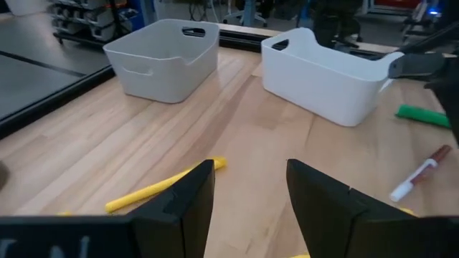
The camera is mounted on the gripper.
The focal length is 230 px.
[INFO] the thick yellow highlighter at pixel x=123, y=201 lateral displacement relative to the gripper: 0.12 m left
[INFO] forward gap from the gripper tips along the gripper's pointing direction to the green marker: 0.25 m
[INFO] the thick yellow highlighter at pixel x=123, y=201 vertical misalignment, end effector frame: 0.09 m down
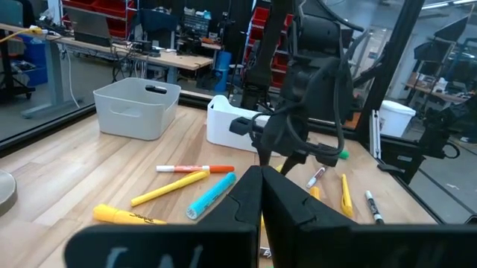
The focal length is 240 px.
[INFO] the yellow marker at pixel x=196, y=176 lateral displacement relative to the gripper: 0.08 m left
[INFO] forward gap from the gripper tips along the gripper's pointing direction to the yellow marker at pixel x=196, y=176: 0.26 m
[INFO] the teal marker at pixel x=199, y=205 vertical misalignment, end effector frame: 0.15 m down
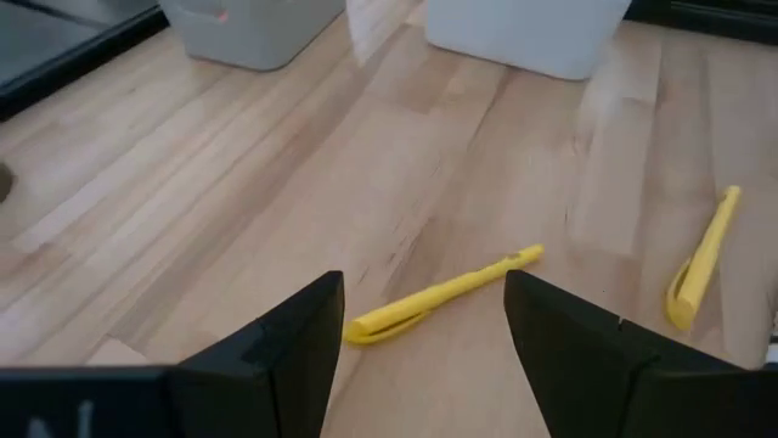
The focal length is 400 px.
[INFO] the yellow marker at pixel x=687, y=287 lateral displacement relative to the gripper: 0.17 m right
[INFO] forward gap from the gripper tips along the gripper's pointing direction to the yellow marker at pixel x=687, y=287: 0.11 m
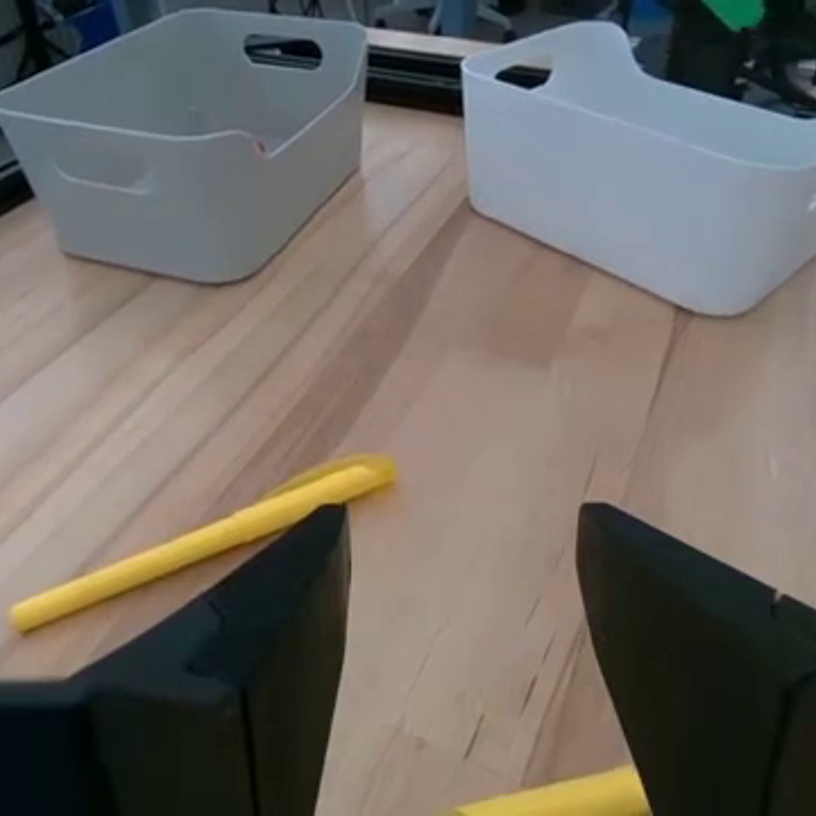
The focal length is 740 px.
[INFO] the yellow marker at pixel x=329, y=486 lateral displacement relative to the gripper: 0.04 m left
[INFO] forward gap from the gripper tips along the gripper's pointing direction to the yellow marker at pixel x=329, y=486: 0.15 m
